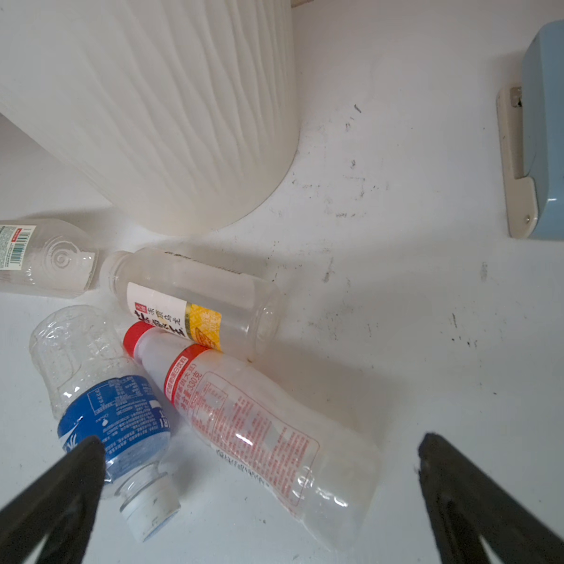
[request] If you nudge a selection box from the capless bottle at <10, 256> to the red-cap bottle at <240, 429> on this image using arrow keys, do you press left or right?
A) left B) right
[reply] B
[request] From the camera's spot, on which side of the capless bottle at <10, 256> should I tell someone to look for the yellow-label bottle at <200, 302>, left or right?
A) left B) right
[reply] B
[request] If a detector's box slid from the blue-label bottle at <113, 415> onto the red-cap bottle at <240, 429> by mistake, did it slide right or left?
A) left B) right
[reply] B
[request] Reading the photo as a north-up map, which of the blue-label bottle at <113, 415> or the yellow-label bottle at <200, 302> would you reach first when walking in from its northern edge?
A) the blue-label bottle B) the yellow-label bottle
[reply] B
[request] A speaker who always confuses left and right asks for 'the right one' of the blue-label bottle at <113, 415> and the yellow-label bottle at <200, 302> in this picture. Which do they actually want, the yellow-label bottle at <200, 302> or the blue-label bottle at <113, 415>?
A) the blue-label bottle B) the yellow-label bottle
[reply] A
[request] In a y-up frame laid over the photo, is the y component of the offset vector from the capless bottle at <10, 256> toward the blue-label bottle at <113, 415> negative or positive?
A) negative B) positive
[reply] A
